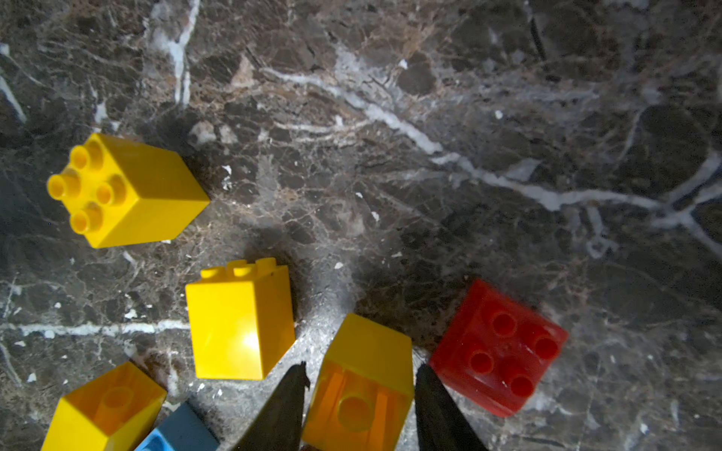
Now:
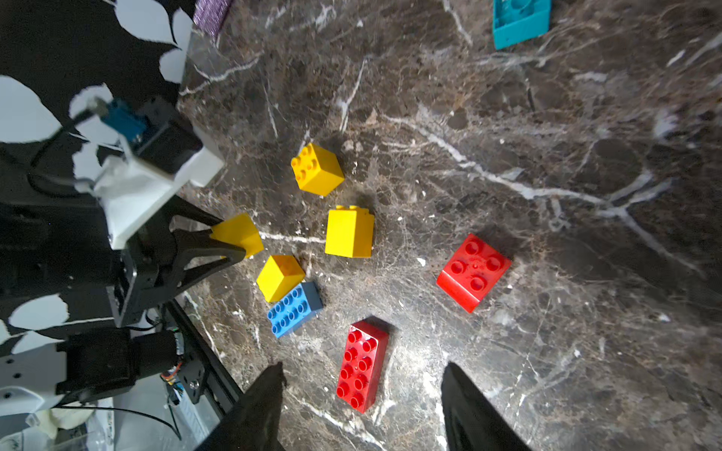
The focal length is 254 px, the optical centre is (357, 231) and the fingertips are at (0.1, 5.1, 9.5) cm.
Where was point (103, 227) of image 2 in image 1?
out of view
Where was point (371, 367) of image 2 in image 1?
out of view
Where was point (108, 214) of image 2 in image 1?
out of view
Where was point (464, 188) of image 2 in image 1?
[447, 201]
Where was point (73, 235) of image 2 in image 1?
out of view
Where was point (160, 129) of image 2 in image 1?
out of view
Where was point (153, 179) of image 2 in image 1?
out of view
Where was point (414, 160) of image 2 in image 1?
[347, 156]
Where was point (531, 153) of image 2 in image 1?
[548, 133]
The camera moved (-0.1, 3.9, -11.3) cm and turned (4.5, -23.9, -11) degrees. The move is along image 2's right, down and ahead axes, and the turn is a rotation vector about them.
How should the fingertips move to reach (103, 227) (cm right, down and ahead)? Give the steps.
Same point in image 1: out of view, so can't triangulate
Depth ≈ 17.5 cm
Right of the camera = (x − centre x) × depth ÷ focal length = (103 − 357) × 17.5 ÷ 254 = -17.5 cm
Down from the camera = (y − centre y) × depth ÷ focal length = (227 − 231) × 17.5 ÷ 254 = -0.3 cm
From the fingertips = (right, down, depth) − fingertips = (-17.5, -0.3, 17.5) − (0.1, 5.1, 9.5) = (-17.6, -5.4, 8.0) cm
Would the fingertips close on that exact spot? no
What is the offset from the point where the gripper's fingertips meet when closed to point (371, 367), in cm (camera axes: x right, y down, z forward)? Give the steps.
Same point in image 1: out of view, so can't triangulate
Depth ≈ 21.7 cm
Right of the camera ≈ 1.2 cm
Down from the camera ≈ 10.8 cm
From the fingertips = (right, down, depth) − fingertips = (1.2, 10.8, 21.7) − (0.1, 5.1, 9.5) = (1.1, 5.7, 12.2) cm
Would the fingertips close on that exact spot? no
